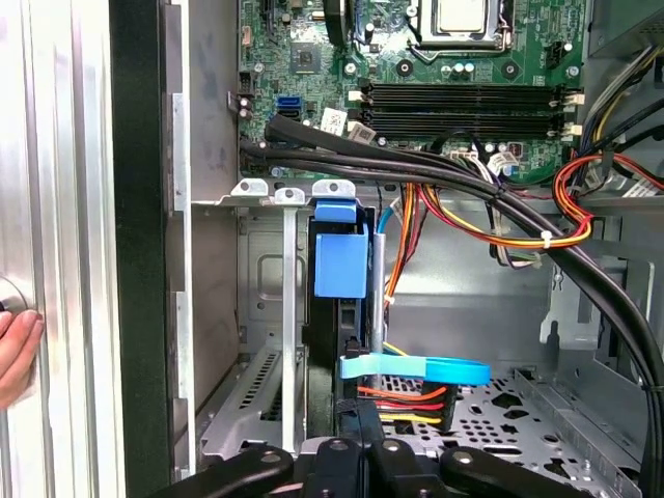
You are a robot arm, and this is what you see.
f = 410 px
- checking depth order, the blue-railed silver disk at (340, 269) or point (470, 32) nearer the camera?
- The blue-railed silver disk at (340, 269)
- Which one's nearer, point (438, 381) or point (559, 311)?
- Point (438, 381)
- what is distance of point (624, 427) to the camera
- Roughly 23.8 cm
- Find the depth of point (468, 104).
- Roughly 28.8 cm
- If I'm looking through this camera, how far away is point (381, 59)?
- Roughly 29.3 cm
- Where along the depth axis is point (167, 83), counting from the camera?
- Roughly 15.2 cm
